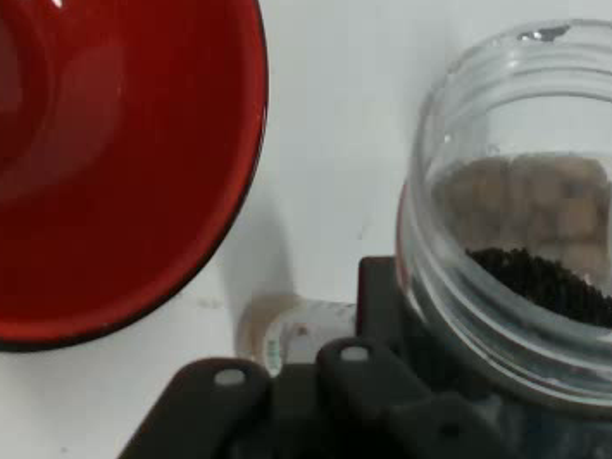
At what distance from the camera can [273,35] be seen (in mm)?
427

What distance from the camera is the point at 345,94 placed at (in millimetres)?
460

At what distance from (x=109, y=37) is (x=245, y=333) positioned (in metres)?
0.129

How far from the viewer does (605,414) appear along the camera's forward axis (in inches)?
5.91

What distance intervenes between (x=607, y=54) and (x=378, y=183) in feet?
0.967

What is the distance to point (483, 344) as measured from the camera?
0.497 feet

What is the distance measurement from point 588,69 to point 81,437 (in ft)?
0.799

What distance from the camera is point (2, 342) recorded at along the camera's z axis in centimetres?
27.4

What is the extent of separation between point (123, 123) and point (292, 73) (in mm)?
106

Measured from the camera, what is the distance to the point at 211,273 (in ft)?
1.330

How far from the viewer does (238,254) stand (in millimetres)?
415

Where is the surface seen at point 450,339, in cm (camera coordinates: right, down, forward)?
(2.2, 1.6, 15.6)

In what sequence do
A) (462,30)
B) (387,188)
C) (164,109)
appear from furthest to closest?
(462,30) → (387,188) → (164,109)

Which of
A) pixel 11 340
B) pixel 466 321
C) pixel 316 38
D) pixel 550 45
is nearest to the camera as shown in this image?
pixel 466 321

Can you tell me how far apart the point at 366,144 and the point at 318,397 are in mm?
333

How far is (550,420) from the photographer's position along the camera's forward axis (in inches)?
5.98

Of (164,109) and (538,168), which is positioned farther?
(164,109)

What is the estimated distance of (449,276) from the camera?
0.154 meters

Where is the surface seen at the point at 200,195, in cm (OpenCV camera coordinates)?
(-3.3, -1.1, 33.0)

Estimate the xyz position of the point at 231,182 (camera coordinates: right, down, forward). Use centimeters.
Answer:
(-2.3, -1.5, 33.1)

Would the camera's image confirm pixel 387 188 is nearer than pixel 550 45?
No

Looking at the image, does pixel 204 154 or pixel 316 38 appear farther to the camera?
pixel 316 38
